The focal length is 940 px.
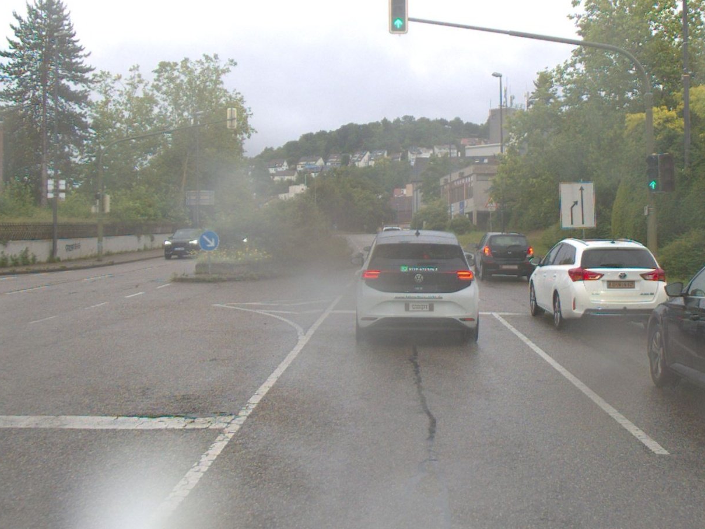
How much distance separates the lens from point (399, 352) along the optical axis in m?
12.5

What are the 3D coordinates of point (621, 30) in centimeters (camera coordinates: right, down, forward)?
(1382, -1144, 4707)

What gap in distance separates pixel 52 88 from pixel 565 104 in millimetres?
43212

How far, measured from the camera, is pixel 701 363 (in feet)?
27.3

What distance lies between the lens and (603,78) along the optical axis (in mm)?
45702

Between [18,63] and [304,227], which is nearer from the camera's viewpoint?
[304,227]

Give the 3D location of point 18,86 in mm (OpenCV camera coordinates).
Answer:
(-26443, -13569, 76916)

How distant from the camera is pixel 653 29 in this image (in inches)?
1767

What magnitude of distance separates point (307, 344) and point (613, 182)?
23809 millimetres

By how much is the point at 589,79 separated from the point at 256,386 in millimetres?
42409

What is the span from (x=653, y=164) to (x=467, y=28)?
7.72 metres

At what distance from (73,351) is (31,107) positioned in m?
65.8

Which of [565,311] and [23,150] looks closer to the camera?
[565,311]

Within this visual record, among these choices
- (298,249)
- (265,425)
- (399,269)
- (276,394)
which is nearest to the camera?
(265,425)

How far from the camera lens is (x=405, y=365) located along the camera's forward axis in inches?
431

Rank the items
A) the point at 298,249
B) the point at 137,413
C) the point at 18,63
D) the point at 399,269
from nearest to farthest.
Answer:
the point at 137,413 < the point at 399,269 < the point at 298,249 < the point at 18,63

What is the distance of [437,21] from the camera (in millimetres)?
22001

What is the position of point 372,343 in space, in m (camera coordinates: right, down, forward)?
(0.27, 1.03, 12.90)

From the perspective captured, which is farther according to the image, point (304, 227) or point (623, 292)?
point (304, 227)

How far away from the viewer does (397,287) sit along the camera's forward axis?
500 inches

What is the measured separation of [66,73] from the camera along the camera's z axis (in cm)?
7434

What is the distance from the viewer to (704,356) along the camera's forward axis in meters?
8.05

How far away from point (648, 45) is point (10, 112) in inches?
1948
